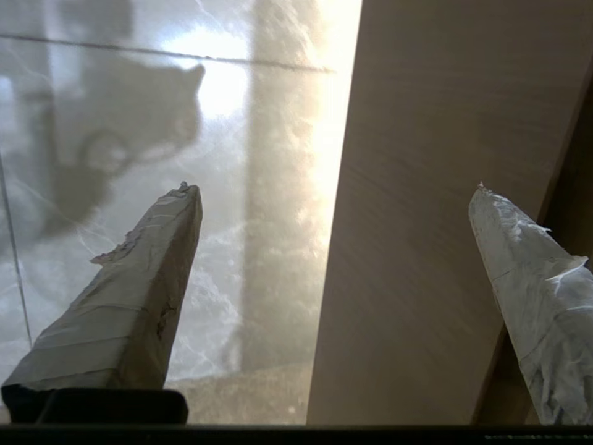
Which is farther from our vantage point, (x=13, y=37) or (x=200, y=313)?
(x=200, y=313)

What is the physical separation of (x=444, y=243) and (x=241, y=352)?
589 millimetres

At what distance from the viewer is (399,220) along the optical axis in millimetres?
341

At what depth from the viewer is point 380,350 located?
37.7cm

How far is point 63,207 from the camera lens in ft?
1.934

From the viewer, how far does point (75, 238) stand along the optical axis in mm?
610

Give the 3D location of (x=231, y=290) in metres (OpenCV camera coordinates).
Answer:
(-0.116, 0.123, 0.723)

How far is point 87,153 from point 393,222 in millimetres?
453

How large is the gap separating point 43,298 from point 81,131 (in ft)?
0.896

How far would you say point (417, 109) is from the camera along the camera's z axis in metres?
0.314

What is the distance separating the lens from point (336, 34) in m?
0.611

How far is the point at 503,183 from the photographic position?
233 mm

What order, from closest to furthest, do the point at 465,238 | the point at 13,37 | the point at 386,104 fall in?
the point at 465,238 → the point at 386,104 → the point at 13,37

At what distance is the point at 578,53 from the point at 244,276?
606 mm

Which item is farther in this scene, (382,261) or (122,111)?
(122,111)

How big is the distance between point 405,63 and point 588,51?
0.528ft

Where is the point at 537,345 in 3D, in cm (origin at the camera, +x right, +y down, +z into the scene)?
(5.4, 2.7, 8.7)

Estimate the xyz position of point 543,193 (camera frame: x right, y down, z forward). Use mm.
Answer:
(130, -15, 207)

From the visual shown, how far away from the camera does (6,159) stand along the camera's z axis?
0.547 m

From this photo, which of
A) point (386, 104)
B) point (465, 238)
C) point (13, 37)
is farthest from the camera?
point (13, 37)

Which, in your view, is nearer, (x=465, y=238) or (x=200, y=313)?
(x=465, y=238)

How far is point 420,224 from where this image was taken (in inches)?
12.33

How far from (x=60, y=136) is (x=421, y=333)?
1.741 ft
